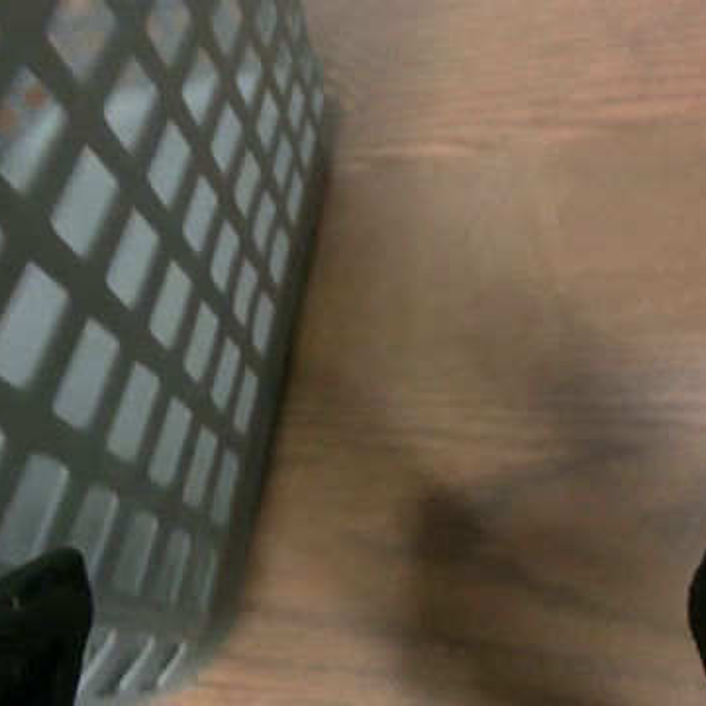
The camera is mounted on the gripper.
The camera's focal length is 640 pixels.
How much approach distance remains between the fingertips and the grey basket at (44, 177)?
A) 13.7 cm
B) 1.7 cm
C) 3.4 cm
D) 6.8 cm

D) 6.8 cm

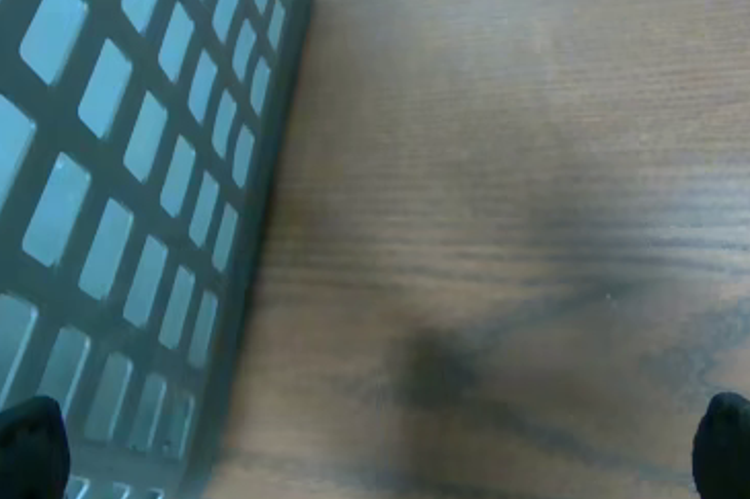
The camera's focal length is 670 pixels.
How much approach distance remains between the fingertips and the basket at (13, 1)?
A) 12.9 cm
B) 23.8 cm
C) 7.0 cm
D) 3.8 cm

C) 7.0 cm

